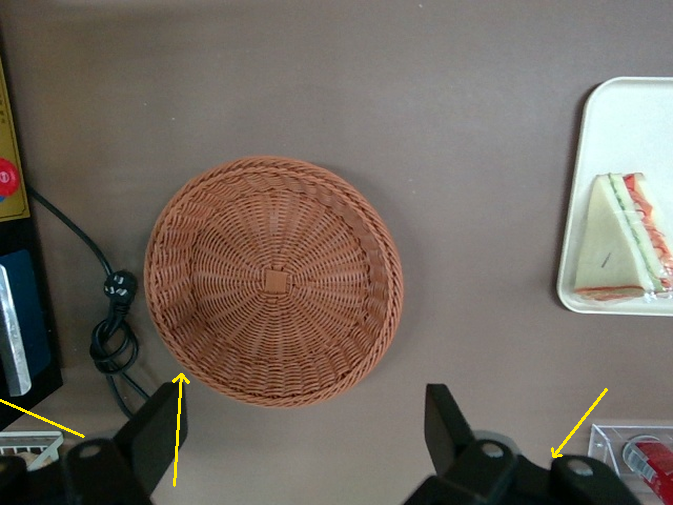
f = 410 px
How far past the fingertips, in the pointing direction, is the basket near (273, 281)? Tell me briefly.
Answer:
0.330 m.
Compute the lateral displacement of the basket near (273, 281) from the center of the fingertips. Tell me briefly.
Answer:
Roughly 0.065 m to the left for the basket near (273, 281).
